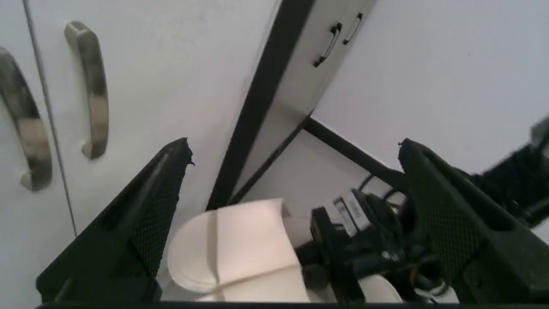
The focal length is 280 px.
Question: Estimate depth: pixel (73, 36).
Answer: about 16.9 centimeters

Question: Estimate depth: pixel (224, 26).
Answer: about 33.0 centimeters

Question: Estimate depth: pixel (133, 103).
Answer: about 24.2 centimeters

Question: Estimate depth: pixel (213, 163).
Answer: about 47.3 centimeters

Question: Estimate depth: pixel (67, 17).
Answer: about 16.3 centimeters

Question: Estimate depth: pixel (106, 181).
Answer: about 25.0 centimeters

